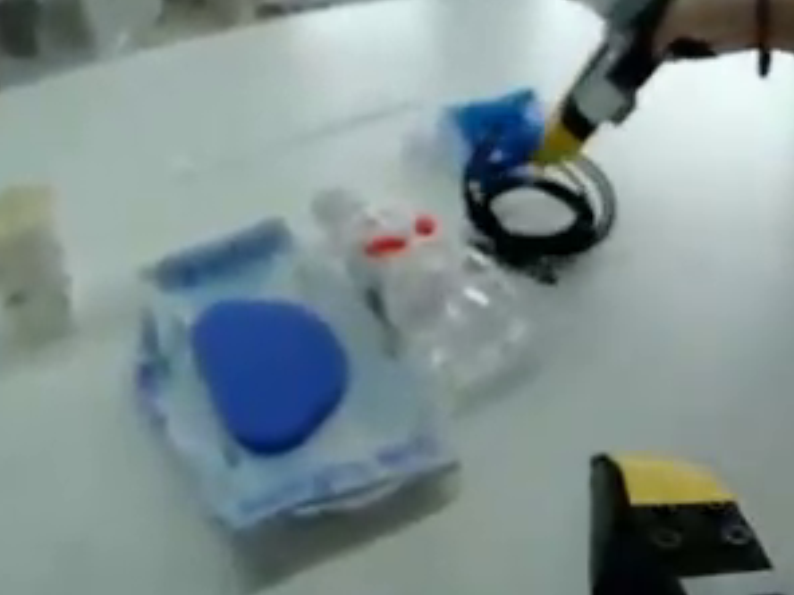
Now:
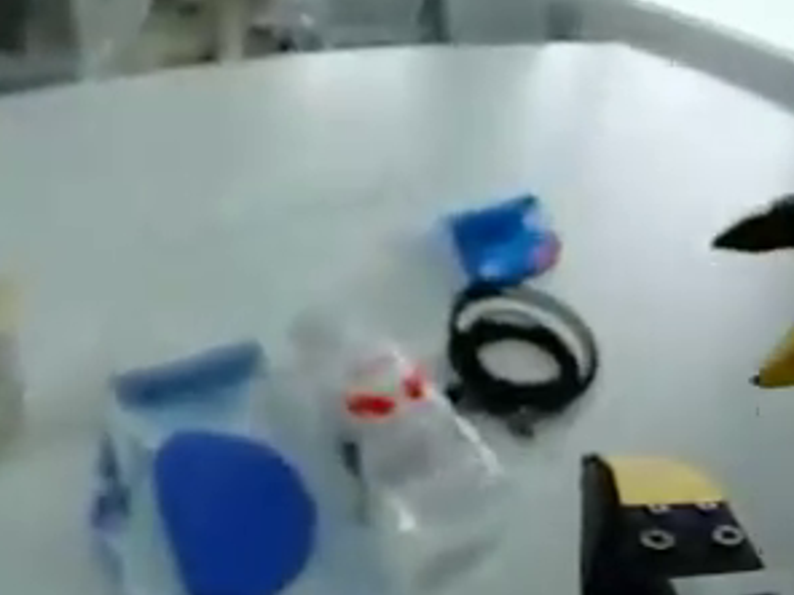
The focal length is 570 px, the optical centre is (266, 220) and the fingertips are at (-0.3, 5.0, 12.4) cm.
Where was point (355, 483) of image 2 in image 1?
[383, 325]
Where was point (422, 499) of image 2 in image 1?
[452, 338]
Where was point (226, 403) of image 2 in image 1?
[257, 275]
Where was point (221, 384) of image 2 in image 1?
[250, 260]
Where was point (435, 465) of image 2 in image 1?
[462, 308]
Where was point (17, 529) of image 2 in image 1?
[64, 404]
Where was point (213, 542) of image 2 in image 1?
[251, 391]
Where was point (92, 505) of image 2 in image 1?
[136, 374]
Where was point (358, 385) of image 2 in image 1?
[376, 230]
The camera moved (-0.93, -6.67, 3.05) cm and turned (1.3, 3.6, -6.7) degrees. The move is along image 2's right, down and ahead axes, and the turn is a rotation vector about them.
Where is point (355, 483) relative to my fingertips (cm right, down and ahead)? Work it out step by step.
In image 1: (383, 325)
Lens distortion: too large to triangulate
Depth by eye ≈ 26.4 cm
Right of the camera ≈ 4.5 cm
Down from the camera ≈ 13.4 cm
From the fingertips = (right, down, depth) − fingertips = (4.5, 13.4, 26.4) − (-0.3, 5.0, 12.4) = (4.8, 8.4, 14.0) cm
Between the fingers? no
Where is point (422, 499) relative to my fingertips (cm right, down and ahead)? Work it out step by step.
In image 1: (452, 338)
Lens distortion: too large to triangulate
Depth by eye ≈ 25.4 cm
Right of the camera ≈ 7.8 cm
Down from the camera ≈ 14.1 cm
From the fingertips = (right, down, depth) − fingertips = (7.8, 14.1, 25.4) − (-0.3, 5.0, 12.4) = (8.1, 9.1, 13.0) cm
Between the fingers? no
